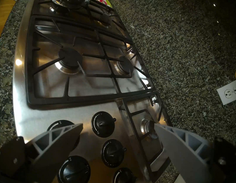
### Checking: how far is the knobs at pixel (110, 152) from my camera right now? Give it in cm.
Looks like 23.5 centimetres.

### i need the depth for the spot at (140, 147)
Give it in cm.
28.8 centimetres, roughly.

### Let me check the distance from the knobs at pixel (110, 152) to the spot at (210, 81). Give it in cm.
roughly 45.5 centimetres

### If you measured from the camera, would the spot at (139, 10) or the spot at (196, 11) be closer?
It looks like the spot at (196, 11) is nearer.

